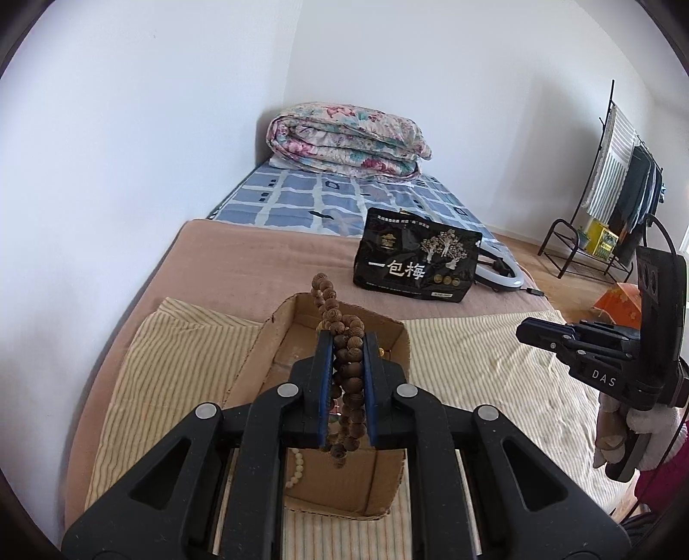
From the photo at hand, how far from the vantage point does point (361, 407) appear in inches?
3.83

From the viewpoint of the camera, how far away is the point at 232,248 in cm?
51.3

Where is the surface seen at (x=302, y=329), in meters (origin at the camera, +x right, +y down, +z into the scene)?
(-0.063, 0.084, 0.378)

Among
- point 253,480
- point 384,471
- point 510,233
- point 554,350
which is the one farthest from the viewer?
point 510,233

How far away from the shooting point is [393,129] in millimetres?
1013

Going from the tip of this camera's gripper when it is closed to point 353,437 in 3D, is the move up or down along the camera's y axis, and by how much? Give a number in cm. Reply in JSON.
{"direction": "down", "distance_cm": 3.4}

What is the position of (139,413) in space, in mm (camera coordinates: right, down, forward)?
(-247, 170, 211)

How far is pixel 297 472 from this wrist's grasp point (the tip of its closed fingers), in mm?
197

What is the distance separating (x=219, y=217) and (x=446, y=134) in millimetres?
1469

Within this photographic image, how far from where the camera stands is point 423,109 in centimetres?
136.1

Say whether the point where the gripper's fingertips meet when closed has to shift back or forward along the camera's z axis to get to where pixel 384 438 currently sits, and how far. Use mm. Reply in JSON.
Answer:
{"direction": "back", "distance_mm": 70}

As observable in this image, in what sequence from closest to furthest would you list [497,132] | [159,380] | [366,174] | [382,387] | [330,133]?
[382,387] < [159,380] < [330,133] < [366,174] < [497,132]

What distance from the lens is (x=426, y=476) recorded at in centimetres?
4.2

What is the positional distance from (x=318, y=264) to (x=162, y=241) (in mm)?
333

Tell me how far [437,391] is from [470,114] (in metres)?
1.714

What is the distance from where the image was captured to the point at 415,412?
2.52 inches

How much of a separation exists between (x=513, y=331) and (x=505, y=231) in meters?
1.792

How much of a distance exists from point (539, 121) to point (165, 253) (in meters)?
2.274

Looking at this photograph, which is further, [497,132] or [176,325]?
[497,132]

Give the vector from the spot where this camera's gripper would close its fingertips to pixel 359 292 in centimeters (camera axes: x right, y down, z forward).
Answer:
(2.7, 0.3, 35.9)

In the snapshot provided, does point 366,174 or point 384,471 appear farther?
point 366,174

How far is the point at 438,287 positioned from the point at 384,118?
87.5 cm

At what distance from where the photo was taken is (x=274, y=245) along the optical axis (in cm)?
56.0

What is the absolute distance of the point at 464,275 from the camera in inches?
19.14

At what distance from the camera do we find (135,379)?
241 millimetres

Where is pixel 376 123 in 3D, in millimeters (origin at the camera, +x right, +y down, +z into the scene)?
(132, -632, 1002)

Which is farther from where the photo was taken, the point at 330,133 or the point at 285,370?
the point at 330,133
